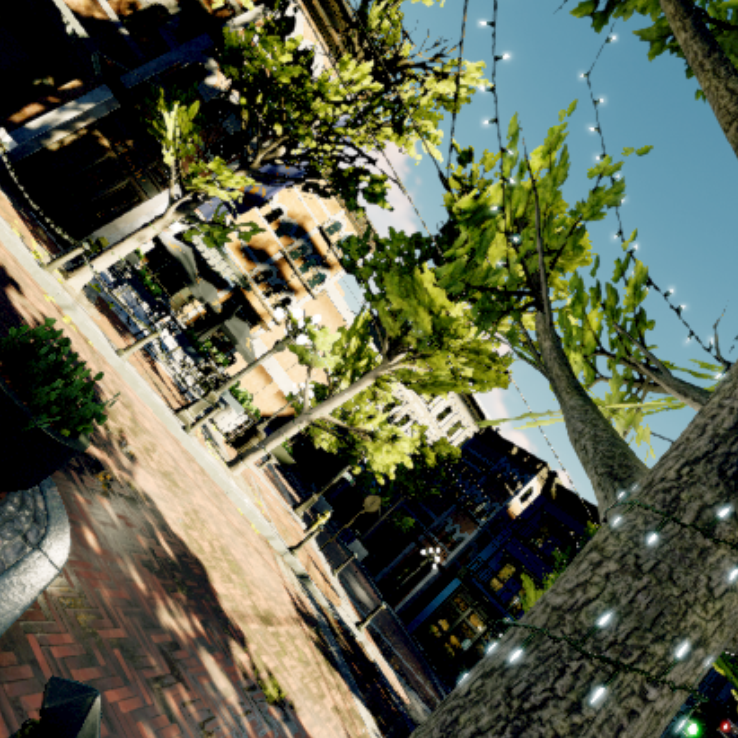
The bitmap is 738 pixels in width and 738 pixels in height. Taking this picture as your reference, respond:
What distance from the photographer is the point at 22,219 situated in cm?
1268

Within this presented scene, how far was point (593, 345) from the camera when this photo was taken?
322 centimetres

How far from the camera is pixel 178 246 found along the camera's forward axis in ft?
59.4

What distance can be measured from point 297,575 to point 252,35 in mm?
11806

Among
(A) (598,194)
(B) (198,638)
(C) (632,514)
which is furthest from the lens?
(B) (198,638)

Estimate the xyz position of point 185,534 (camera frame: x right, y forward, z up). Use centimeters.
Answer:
(-230, 798, -206)

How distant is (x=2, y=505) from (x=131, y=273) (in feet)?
41.6

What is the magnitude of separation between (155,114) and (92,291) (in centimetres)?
451

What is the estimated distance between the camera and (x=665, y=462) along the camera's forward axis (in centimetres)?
121

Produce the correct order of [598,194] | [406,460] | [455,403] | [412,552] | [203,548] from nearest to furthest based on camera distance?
[598,194] < [203,548] < [406,460] < [412,552] < [455,403]

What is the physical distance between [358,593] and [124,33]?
19.6m

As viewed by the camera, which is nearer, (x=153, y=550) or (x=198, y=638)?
(x=198, y=638)

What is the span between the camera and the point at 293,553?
13.6 meters

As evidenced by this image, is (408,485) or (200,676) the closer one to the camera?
(200,676)

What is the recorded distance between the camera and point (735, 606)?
1.04 metres

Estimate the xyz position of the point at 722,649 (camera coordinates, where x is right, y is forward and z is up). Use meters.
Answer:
(0.67, 1.09, -0.53)

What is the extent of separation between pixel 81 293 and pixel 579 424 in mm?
12994

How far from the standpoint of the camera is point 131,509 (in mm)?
6802

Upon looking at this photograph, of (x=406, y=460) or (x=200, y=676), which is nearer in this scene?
(x=200, y=676)

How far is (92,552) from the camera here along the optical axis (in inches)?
205

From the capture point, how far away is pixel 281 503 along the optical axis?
1898 centimetres

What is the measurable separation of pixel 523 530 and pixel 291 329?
2106cm

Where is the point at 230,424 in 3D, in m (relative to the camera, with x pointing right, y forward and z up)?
(-3.85, 17.23, -1.48)
